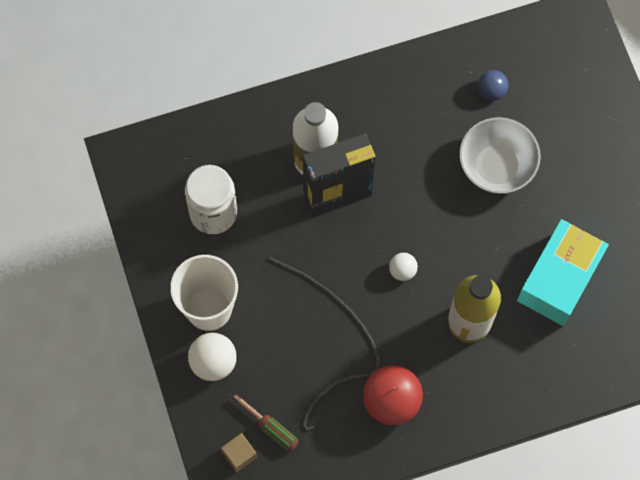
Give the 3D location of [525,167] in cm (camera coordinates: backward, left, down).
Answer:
(-249.0, -30.0, -10.6)

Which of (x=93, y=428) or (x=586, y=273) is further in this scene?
(x=93, y=428)

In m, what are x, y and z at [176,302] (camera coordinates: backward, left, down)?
(-2.324, 0.195, 0.085)

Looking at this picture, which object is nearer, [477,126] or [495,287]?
[495,287]

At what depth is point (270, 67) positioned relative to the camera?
10.694 ft

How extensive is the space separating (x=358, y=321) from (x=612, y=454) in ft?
2.66

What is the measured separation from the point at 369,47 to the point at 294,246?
0.90m

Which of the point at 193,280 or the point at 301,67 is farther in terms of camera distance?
the point at 301,67

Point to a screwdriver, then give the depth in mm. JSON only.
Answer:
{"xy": [271, 427], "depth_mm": 2364}

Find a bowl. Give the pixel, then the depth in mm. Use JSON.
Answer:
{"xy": [500, 155], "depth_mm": 2506}

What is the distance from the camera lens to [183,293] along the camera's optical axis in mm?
2395

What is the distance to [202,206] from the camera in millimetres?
2363

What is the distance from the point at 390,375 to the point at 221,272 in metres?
0.28

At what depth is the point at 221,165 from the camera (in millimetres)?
2504

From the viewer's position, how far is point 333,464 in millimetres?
2370

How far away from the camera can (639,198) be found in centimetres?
249.0

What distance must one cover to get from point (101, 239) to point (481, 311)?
1.07m

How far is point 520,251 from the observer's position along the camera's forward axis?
8.088ft

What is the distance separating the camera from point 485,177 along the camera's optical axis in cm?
249.5
